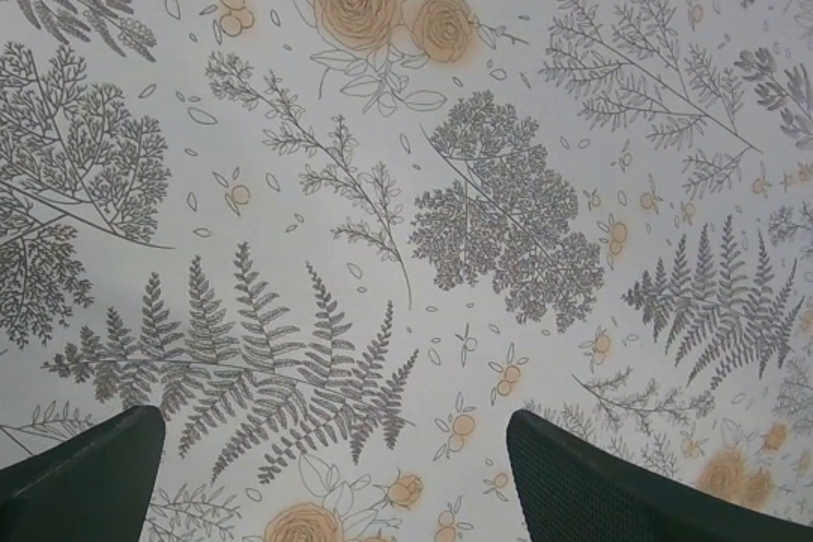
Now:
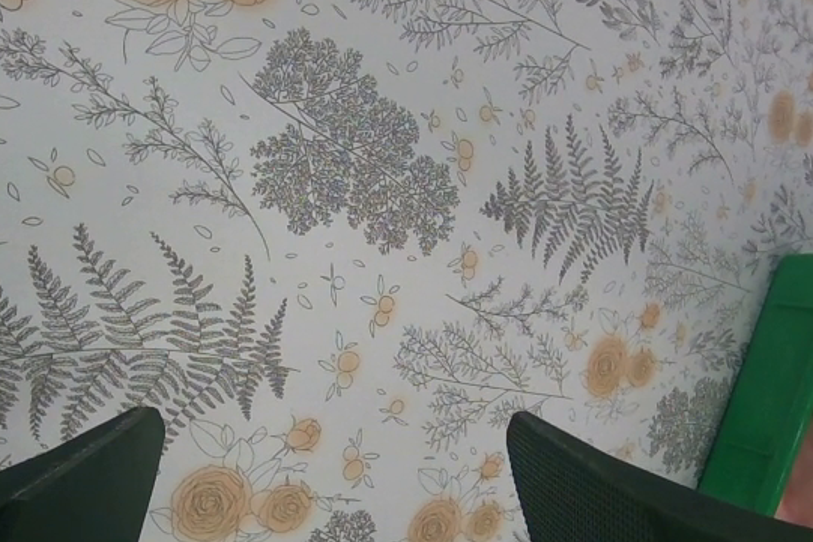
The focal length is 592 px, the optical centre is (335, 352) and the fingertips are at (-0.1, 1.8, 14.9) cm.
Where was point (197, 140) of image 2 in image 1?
[368, 181]
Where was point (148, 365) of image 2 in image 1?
[274, 391]
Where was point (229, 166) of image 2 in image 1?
[392, 211]
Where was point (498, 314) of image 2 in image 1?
[619, 405]
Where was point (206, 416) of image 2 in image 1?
[317, 453]
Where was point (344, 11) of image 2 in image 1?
[530, 81]
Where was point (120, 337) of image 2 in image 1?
[256, 358]
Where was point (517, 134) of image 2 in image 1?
[673, 226]
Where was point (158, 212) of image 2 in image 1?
[317, 244]
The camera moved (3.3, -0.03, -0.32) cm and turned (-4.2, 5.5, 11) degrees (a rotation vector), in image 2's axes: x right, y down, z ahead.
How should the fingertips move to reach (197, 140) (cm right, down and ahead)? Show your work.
Match in image 1: (368, 181)
Lens distortion: small
With the camera's turn undone = (368, 181) rotated by (4.2, -5.5, -11) degrees = (273, 135)
Shift in x = 273 − 197 = 76 px
Pixels from centre = 273 − 335 = -62 px
Depth = (focal length × move right − pixels from centre × move ahead) / shift = (592 × 3.3 − (-62) × (-0.32)) / 76 = (1953.6 − 19.84) / 76 = 1933.76 / 76 = 25.4 cm
Right of the camera = (x − centre x) × depth / focal length = (197 − 335) × 25.4 / 592 = -5.9 cm
Down from the camera = (y − centre y) × depth / focal length = (140 − 352) × 25.4 / 592 = -9.1 cm
Offset = (right, down, depth) − fingertips = (-5.9, -9.1, 25.4) − (-0.1, 1.8, 14.9) = (-5.8, -10.9, 10.5) cm
Between the fingers? no
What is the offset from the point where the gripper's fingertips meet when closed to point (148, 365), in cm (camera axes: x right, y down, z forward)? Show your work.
Match in image 1: (274, 391)
Lens distortion: small
With the camera's turn undone = (274, 391) rotated by (4.2, -5.5, -11) degrees = (221, 365)
Shift in x = 221 − 148 = 73 px
Pixels from centre = 221 − 335 = -114 px
Depth = (focal length × move right − pixels from centre × move ahead) / shift = (592 × 3.3 − (-114) × (-0.32)) / 73 = (1953.6 − 36.48) / 73 = 1917.12 / 73 = 26.3 cm
Right of the camera = (x − centre x) × depth / focal length = (148 − 335) × 26.3 / 592 = -8.3 cm
Down from the camera = (y − centre y) × depth / focal length = (365 − 352) × 26.3 / 592 = 0.6 cm
Offset = (right, down, depth) − fingertips = (-8.3, 0.6, 26.3) − (-0.1, 1.8, 14.9) = (-8.2, -1.2, 11.4) cm
Between the fingers? no
